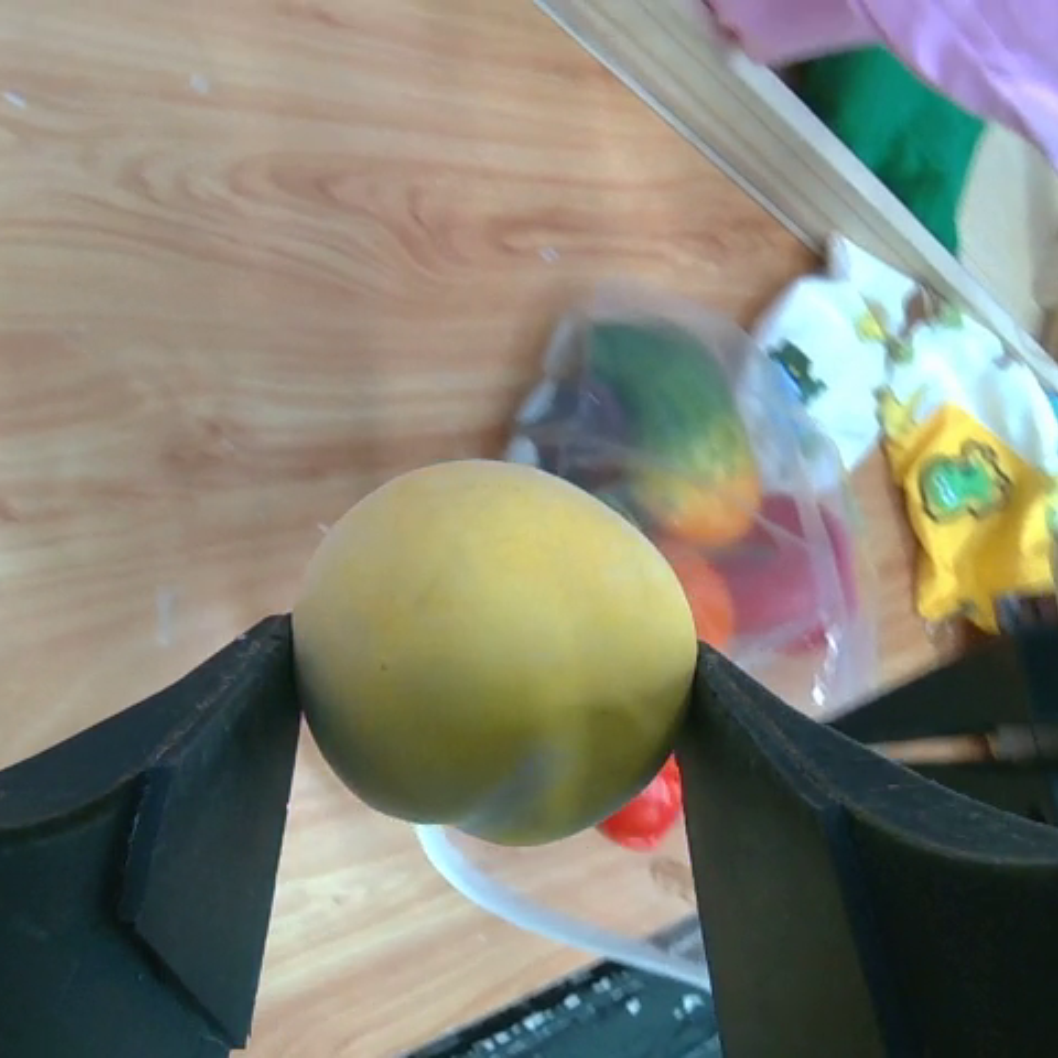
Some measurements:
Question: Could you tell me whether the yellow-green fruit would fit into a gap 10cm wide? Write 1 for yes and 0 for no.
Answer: 1

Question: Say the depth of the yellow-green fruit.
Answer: 11.1cm.

